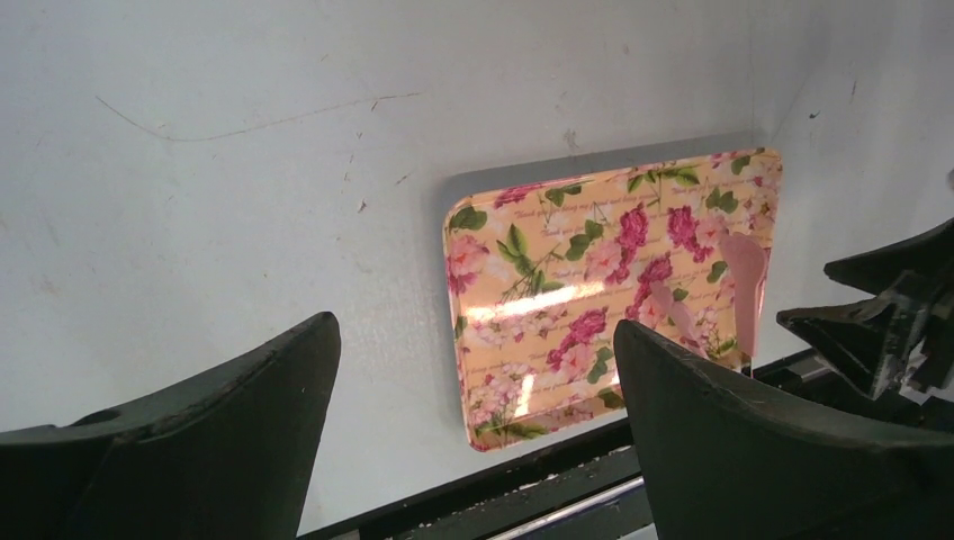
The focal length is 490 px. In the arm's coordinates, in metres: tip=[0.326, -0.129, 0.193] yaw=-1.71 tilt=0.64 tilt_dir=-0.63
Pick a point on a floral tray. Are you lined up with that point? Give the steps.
Floral tray: at (574, 250)
Spot straight below the gripper: (381, 212)
Gap right in the picture: about 0.143 m
Gap up in the picture: about -0.040 m
Picture right, in the arm's axes = (cos(yaw), sin(yaw)) = (cos(-1.71), sin(-1.71)) = (-0.139, -0.990)
Picture up, in the arm's axes = (-sin(yaw), cos(yaw)) = (0.990, -0.139)
Move = gap right * picture right + gap up * picture up = 0.143 * (-0.139, -0.990) + (-0.040) * (0.990, -0.139) = (-0.059, -0.136) m
Goal = tip + move = (0.326, -0.129) + (-0.059, -0.136) = (0.267, -0.265) m
Length of the move = sqrt((-0.059)^2 + (-0.136)^2) = 0.148 m
Lined up (within 0.02 m)? 0.148 >= 0.02, so no
